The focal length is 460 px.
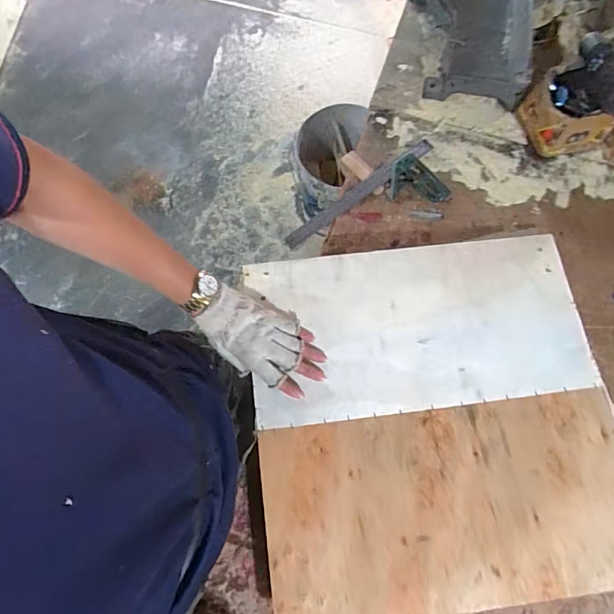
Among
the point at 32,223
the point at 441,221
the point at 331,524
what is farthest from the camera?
the point at 441,221

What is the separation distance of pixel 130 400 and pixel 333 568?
340 millimetres

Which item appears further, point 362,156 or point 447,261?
point 362,156

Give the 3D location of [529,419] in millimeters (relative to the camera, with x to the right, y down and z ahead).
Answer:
(286, 144, 602)

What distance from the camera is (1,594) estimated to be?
0.22 meters

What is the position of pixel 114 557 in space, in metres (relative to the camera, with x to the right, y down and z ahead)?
(-0.122, 0.158, 0.293)

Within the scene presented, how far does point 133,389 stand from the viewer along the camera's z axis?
0.37 metres

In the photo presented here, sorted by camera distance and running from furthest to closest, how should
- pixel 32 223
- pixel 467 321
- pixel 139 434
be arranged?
pixel 467 321 → pixel 32 223 → pixel 139 434

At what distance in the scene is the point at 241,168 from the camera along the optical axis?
155.3cm

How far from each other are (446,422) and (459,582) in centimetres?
17.6

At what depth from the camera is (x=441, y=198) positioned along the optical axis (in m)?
0.71

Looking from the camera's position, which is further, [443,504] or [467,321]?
[467,321]

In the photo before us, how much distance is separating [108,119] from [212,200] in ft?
1.80

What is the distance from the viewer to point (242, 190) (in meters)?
1.53

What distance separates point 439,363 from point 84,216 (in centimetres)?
46.3

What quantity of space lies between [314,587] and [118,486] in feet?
1.11

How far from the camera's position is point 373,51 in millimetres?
1561

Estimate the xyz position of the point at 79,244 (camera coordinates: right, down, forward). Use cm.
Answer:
(-23.1, -6.4, 45.7)

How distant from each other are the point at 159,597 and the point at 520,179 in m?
0.72

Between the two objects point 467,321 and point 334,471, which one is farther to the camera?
point 467,321

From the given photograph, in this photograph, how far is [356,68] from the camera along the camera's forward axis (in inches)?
61.60

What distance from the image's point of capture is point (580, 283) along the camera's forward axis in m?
0.68

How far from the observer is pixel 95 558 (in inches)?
10.83
